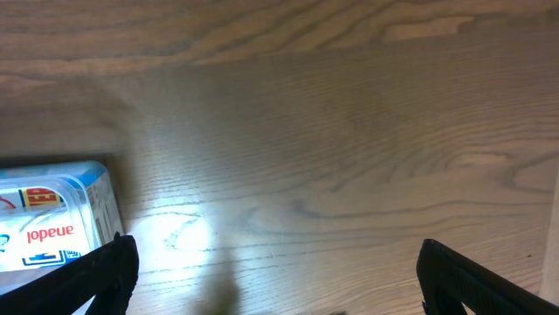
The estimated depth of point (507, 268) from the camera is 46 cm.
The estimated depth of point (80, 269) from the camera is 7 cm.
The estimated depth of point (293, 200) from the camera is 37 cm.
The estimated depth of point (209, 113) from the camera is 33 cm.
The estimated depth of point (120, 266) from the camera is 9 cm.
